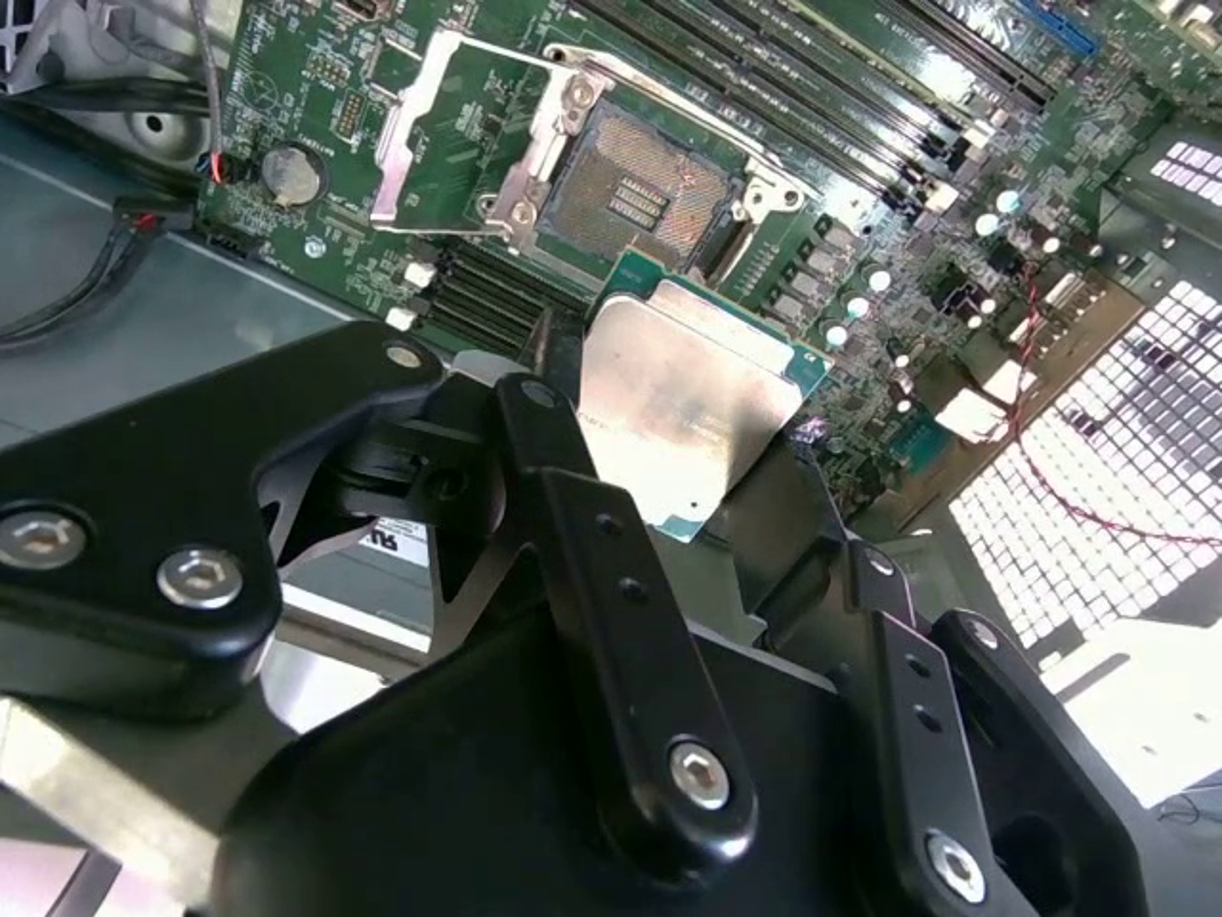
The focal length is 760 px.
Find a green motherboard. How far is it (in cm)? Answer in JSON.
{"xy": [451, 163], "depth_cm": 26.8}
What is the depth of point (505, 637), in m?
0.075
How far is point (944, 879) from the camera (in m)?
0.064
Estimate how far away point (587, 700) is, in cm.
6.7
